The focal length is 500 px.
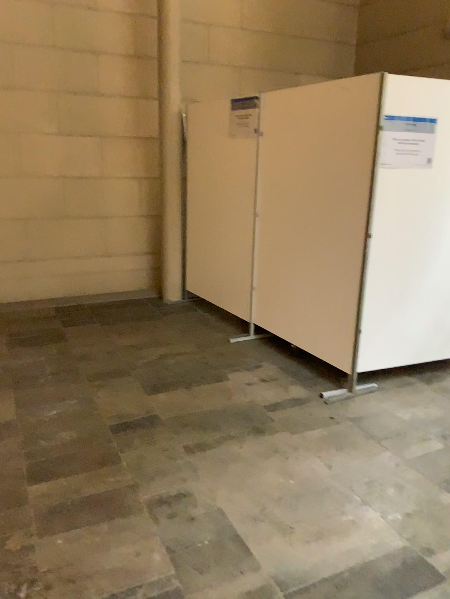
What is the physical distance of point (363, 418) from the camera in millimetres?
2955

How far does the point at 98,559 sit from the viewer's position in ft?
6.18

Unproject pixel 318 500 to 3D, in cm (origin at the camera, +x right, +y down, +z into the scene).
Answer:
(42, 91, 224)

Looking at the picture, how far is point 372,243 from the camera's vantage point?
3.05 m

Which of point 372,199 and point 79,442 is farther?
point 372,199

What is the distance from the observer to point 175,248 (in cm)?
491

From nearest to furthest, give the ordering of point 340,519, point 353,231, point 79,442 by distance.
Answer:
point 340,519
point 79,442
point 353,231

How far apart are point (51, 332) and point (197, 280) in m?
1.46

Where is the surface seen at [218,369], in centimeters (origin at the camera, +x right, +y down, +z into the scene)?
(-6, 52, 361)

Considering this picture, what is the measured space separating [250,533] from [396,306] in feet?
6.00

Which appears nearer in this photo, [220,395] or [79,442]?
[79,442]

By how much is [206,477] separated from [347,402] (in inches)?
46.1

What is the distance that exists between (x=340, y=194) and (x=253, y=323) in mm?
1470

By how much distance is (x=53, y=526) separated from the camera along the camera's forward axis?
204cm

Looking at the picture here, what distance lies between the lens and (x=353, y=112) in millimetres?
2924

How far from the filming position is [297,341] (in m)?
3.66

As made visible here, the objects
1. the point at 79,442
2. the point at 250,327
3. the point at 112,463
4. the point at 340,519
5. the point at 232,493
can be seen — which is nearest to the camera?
the point at 340,519

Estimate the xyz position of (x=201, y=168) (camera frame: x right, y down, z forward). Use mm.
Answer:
(-224, -1190, 4574)

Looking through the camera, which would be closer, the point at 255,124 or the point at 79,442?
the point at 79,442

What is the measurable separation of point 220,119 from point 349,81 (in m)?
1.54

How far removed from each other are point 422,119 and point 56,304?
3.64 meters

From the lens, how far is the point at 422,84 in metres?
2.88

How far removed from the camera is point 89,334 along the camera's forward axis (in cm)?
419
